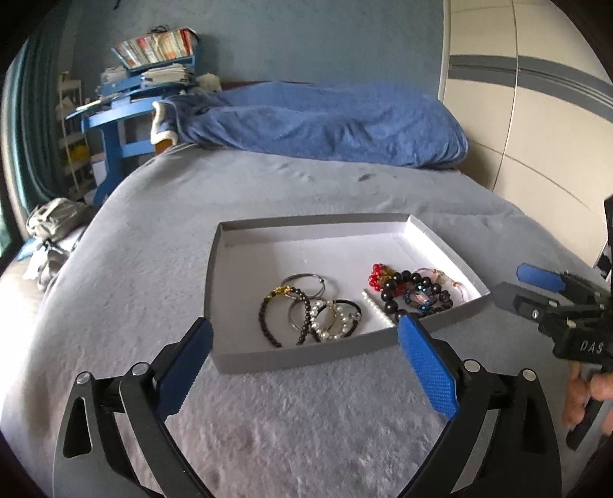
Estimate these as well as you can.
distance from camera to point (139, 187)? 41.5 cm
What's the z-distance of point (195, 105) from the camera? 80.6 cm
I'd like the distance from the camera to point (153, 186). 43.7 cm
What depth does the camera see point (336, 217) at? 32.4 cm
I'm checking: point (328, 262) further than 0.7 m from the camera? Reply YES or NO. NO
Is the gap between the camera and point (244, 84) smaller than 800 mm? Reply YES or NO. NO
